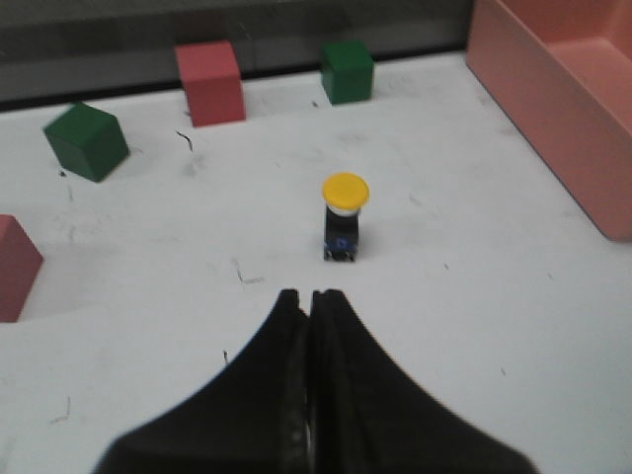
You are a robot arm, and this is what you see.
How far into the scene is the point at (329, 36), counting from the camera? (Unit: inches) around 22.6 inches
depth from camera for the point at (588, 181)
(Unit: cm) around 45.7 centimetres
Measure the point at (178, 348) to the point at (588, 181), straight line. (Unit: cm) around 39.3 centimetres
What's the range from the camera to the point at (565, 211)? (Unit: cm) around 47.4 centimetres
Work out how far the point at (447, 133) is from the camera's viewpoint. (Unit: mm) around 542 millimetres
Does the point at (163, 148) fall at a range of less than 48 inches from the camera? yes
